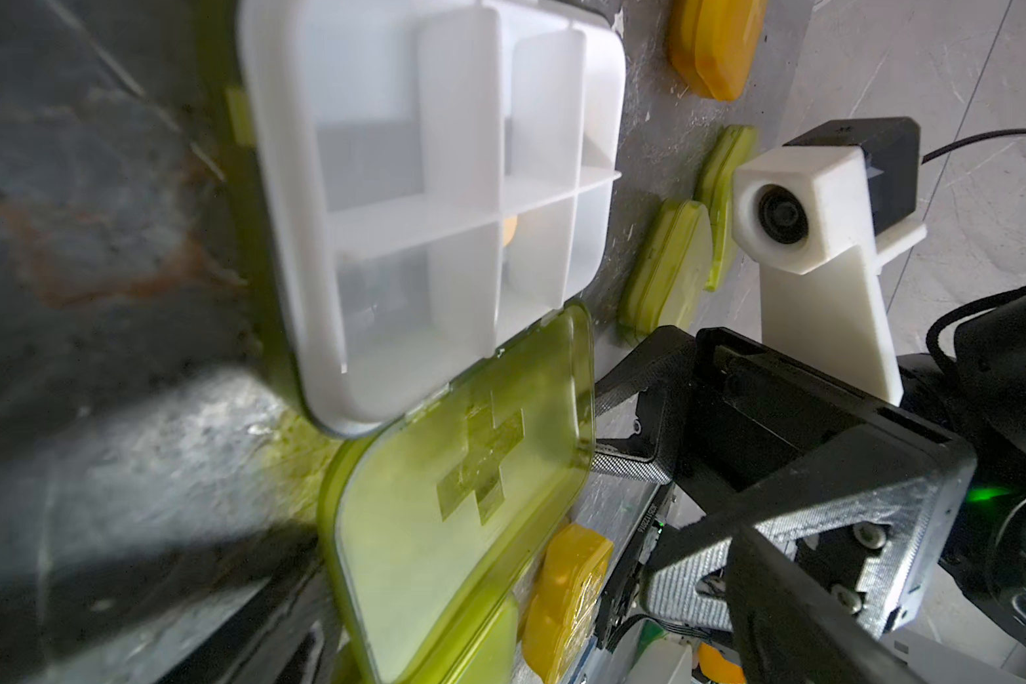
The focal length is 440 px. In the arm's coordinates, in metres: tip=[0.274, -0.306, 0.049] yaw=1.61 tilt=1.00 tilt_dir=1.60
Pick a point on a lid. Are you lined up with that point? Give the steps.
Lid: at (452, 500)
Where the gripper would land if lowered vertically: (438, 499)
Error right in the image ≈ 0.004 m
Error up in the image ≈ -0.004 m
Image right, in the arm's axes = (cos(yaw), sin(yaw)) = (cos(1.61), sin(1.61)) = (-0.039, 0.999)
Image up, in the arm's axes = (-sin(yaw), cos(yaw)) = (-0.999, -0.039)
Move = error right × image right + error up × image up = 0.004 × (-0.039, 0.999) + (-0.004) × (-0.999, -0.039) = (0.004, 0.004) m
New position = tip + move = (0.274, -0.306) + (0.004, 0.004) = (0.278, -0.302) m
Distance to move = √(0.004² + 0.004²) = 0.006 m
Lined up (within 0.02 m)? 0.006 < 0.02, so yes
